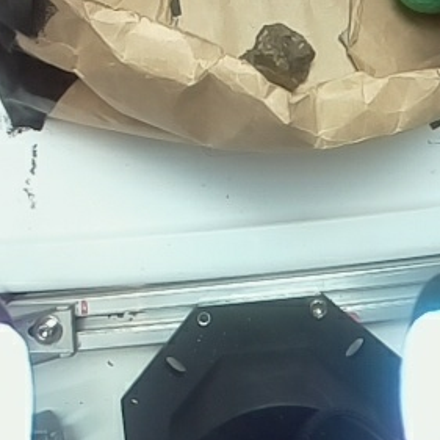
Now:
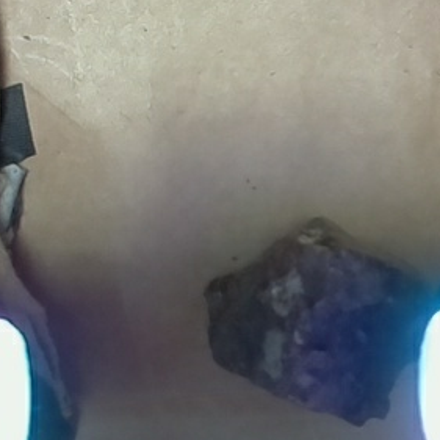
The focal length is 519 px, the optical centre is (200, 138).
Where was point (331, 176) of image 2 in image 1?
[277, 20]
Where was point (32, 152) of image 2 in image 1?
[180, 14]
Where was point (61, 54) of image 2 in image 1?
out of view
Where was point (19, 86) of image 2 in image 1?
out of view
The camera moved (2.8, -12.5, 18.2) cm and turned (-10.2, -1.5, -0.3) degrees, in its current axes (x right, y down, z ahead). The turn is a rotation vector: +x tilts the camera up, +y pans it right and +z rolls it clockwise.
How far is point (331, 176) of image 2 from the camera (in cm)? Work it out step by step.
Match in image 1: (277, 20)
Lens distortion: small
With the camera's turn undone = (277, 20) rotated by (10.2, 1.5, 0.3) degrees = (297, -83)
Shift in y = -83 - 176 = -259 px
Pixels from centre = -83 - 138 = -221 px
Depth = (focal length · move down - pixels from centre · move ahead) / shift = (519 · (-12.5) - (-221) · 18.2) / (-259) = (-6487.5 - (-4022.2)) / (-259) = -2465.3 / (-259) = 9.5 cm
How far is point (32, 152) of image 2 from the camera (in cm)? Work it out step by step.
Match in image 1: (180, 14)
Lens distortion: small
With the camera's turn undone = (180, 14) rotated by (10.2, 1.5, 0.3) degrees = (194, -89)
Shift in y = -89 - 152 = -241 px
Pixels from centre = -89 - 138 = -227 px
Depth = (focal length · move down - pixels from centre · move ahead) / shift = (519 · (-12.5) - (-227) · 18.2) / (-241) = (-6487.5 - (-4131.4)) / (-241) = -2356.1 / (-241) = 9.8 cm
